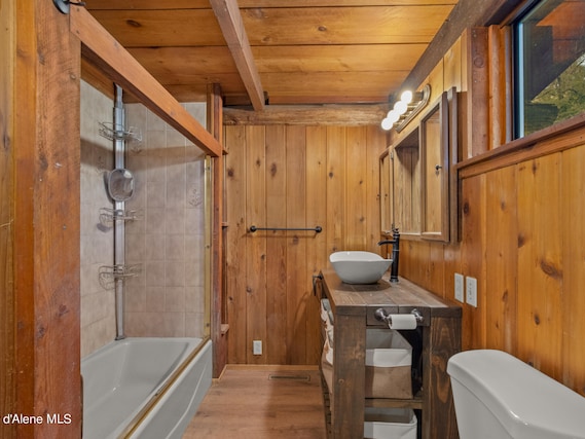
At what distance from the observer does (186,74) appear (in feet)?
6.46

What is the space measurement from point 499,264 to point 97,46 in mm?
1524

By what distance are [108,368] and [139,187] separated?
1.29 meters

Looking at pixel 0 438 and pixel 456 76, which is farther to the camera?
pixel 456 76

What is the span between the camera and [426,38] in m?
1.59

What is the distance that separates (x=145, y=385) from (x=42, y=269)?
1739 mm

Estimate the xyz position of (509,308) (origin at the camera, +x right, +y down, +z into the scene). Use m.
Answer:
(0.76, 0.31, 0.99)

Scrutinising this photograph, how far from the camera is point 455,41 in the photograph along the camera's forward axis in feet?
4.40

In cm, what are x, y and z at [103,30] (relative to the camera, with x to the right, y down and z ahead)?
(-59, -59, 89)

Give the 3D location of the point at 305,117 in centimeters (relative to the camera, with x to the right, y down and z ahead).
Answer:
(11, -84, 235)

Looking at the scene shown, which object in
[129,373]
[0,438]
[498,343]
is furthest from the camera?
[129,373]

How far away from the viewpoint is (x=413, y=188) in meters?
1.77

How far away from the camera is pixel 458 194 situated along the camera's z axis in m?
1.29

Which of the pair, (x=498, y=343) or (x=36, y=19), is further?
(x=498, y=343)

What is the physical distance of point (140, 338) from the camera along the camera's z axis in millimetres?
2178

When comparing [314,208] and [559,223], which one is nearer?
[559,223]

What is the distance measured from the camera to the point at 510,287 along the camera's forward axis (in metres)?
0.99

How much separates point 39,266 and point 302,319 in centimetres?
193

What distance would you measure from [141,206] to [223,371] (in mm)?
1450

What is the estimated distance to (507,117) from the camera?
1.15 metres

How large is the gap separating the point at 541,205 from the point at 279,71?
168 centimetres

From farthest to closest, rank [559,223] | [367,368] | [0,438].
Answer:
1. [367,368]
2. [559,223]
3. [0,438]

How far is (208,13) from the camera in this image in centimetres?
142
